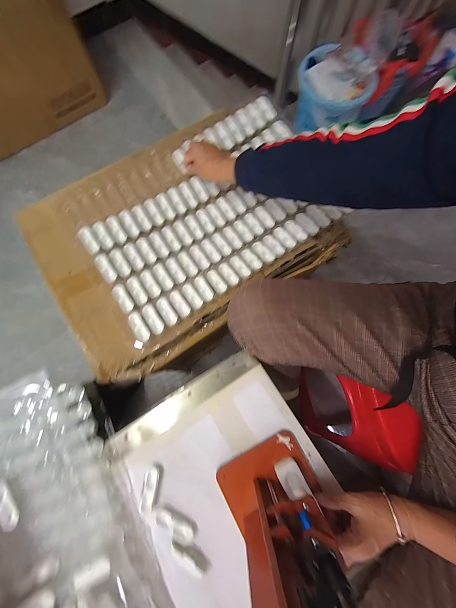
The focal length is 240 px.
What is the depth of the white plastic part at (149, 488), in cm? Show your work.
Edge pixels: (155, 464), (146, 512)
True span ≈ 7.8 cm
Span in pixels = √((155 - 146)² + (512 - 464)²) = 49 px
Distance from the camera = focal length × true span / span in pixels = 240 × 7.8 / 49 = 38.2 cm
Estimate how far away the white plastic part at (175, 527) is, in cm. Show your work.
Edge pixels: (155, 513), (195, 536)
True span ≈ 7.2 cm
Span in pixels = √((195 - 155)² + (536 - 513)²) = 46 px
Distance from the camera = focal length × true span / span in pixels = 240 × 7.2 / 46 = 37.6 cm
